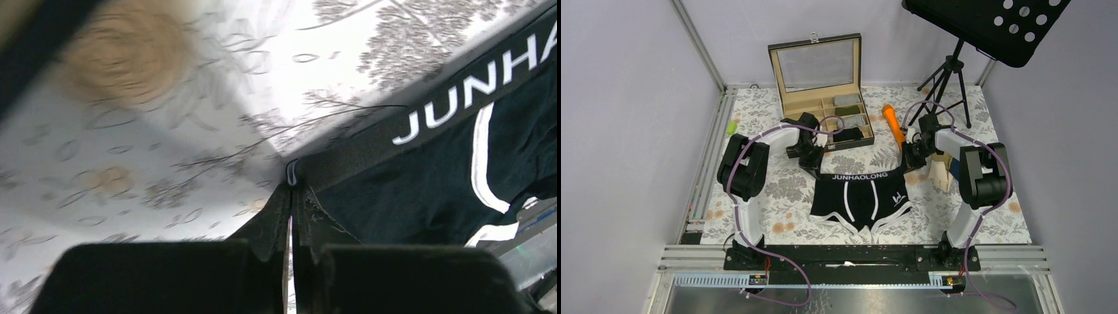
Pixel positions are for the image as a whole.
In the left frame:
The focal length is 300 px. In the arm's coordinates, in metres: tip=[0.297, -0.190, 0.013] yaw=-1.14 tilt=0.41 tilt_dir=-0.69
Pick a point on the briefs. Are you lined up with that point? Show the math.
Briefs: at (423, 184)
Where the gripper would land: (293, 186)
Gap right in the picture: about 0.080 m
Gap up in the picture: about -0.022 m
Picture right, in the arm's axes = (cos(yaw), sin(yaw)) = (cos(-1.14), sin(-1.14)) = (0.418, -0.909)
Picture up, in the arm's axes = (-sin(yaw), cos(yaw)) = (0.909, 0.418)
Move = gap right * picture right + gap up * picture up = 0.080 * (0.418, -0.909) + (-0.022) * (0.909, 0.418) = (0.013, -0.082) m
New position = tip + move = (0.297, -0.190) + (0.013, -0.082) = (0.310, -0.272) m
Distance to move = sqrt(0.013^2 + (-0.082)^2) = 0.083 m
Lined up (within 0.02 m)? 0.083 >= 0.02, so no
